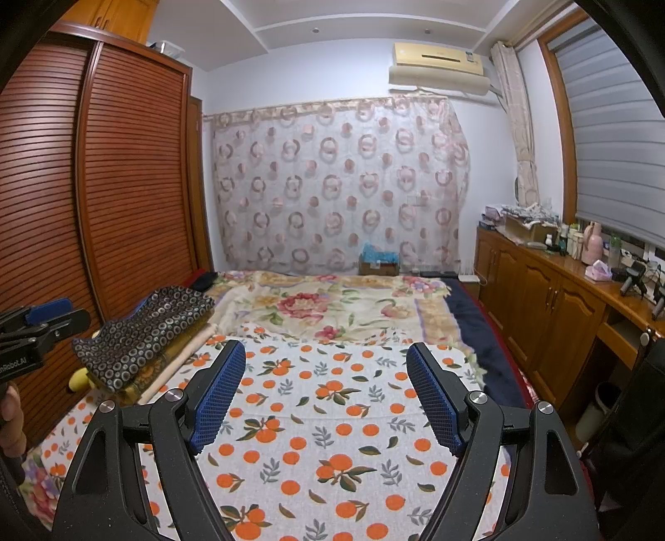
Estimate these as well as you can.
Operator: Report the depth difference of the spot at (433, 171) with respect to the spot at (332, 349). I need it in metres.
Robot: 1.37 meters
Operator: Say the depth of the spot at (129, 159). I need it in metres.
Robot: 0.79 meters
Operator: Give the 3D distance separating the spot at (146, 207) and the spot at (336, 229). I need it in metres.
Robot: 1.50 meters
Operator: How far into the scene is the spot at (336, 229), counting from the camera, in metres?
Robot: 2.13 meters
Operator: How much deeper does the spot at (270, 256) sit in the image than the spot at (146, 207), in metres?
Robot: 1.33 meters
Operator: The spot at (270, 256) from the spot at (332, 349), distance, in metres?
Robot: 1.91 meters
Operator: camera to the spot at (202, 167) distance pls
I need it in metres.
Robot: 1.98 meters
